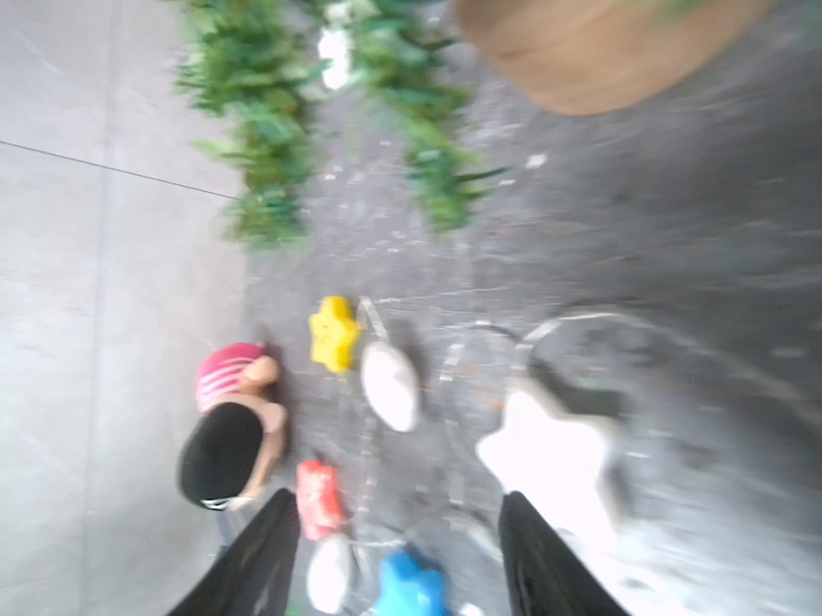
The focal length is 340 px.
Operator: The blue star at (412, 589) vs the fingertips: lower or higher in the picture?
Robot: Lower.
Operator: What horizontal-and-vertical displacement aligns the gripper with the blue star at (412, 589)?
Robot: 0.4 centimeters to the right, 13.6 centimeters down.
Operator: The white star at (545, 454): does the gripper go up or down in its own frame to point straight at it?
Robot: Down.
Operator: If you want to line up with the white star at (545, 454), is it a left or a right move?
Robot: Right.
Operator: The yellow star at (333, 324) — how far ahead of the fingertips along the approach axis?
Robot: About 18.5 centimeters.
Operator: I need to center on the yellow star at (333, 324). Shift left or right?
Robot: Left.
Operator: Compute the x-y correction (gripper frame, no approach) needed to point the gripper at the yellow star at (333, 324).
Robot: 5.9 centimeters to the left, 4.9 centimeters down.
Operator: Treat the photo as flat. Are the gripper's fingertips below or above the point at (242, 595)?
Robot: Above.
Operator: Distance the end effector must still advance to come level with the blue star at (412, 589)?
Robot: About 4.8 centimeters.
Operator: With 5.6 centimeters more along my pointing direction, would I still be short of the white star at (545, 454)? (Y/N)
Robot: N.
